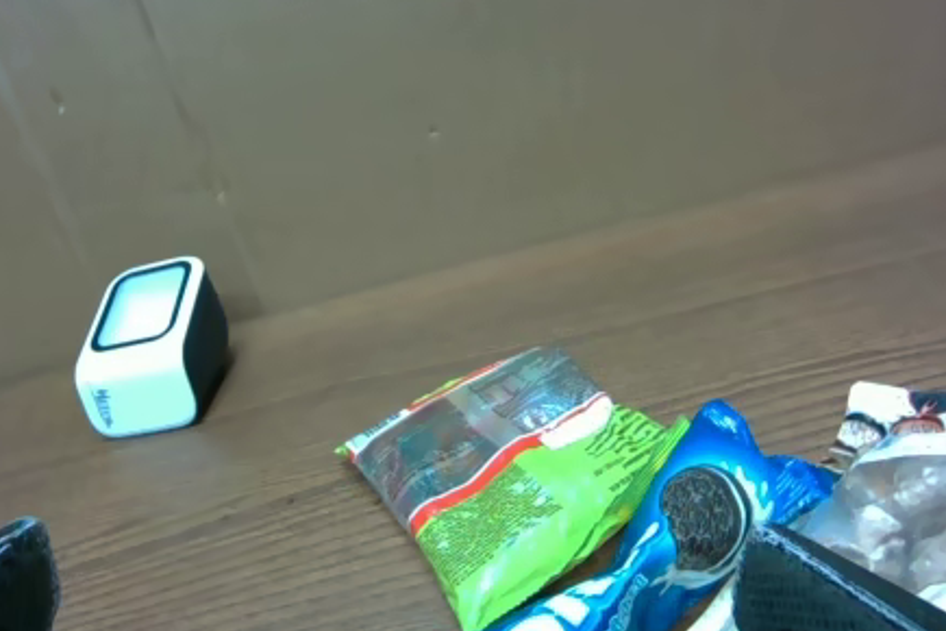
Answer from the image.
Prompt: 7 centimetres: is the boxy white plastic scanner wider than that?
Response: Yes

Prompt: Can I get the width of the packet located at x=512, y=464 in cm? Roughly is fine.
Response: 12

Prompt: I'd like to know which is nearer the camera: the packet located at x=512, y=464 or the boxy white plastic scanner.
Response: packet

